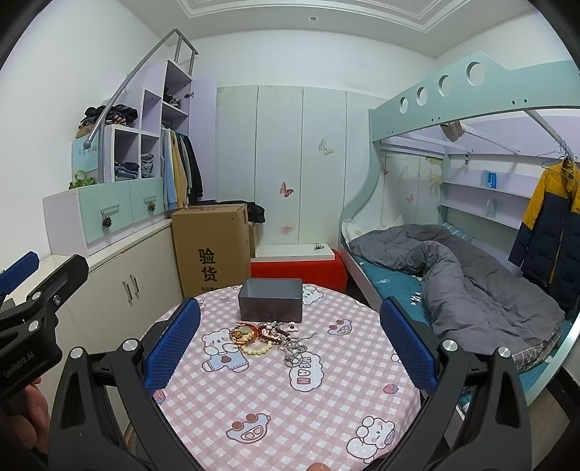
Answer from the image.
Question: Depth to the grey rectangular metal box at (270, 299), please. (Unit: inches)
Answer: ~18.5in.

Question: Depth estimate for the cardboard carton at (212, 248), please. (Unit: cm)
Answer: ~129.2cm.

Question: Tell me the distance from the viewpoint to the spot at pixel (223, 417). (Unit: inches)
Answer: ~9.4in.

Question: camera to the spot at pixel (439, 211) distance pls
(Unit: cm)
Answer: ~201.4cm.

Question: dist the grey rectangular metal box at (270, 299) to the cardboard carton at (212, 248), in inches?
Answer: ~36.4in.

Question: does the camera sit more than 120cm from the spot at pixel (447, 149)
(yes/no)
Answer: Yes.

